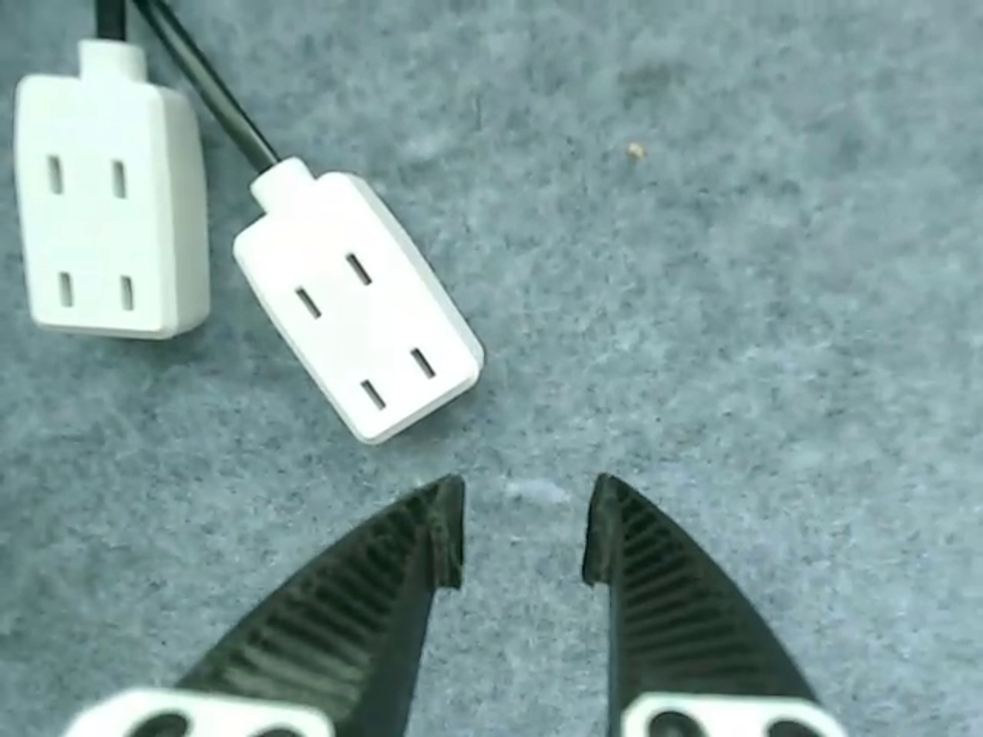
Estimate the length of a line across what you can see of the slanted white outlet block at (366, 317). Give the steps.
True span ≈ 5.7 cm
Edge pixels: (267, 172), (431, 412)
Span in the image = √((431 − 267)² + (412 − 172)²) = 291 px
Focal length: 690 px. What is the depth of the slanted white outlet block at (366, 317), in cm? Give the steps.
Distance = focal length × true span ÷ span in the image = 690 × 5.7 ÷ 291 = 13.5 cm
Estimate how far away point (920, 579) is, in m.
0.159
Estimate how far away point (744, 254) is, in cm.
14.4
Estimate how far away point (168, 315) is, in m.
0.139
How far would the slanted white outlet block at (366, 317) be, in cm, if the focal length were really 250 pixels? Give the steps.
Distance = focal length × true span ÷ span in the image = 250 × 5.7 ÷ 291 = 4.9 cm
